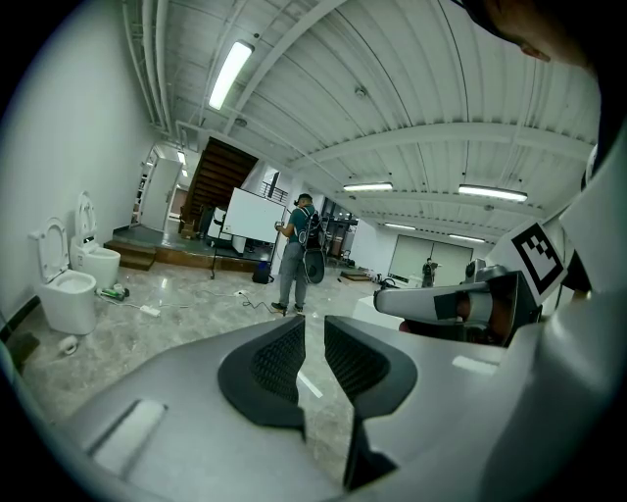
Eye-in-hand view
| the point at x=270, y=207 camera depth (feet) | 9.4 |
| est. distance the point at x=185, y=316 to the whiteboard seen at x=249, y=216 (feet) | 6.5 |
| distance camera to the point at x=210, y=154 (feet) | 8.8 |
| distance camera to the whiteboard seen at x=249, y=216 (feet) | 8.6 |
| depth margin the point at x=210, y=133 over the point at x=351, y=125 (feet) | 0.9 |
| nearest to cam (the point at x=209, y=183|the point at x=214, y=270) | point at x=214, y=270 |
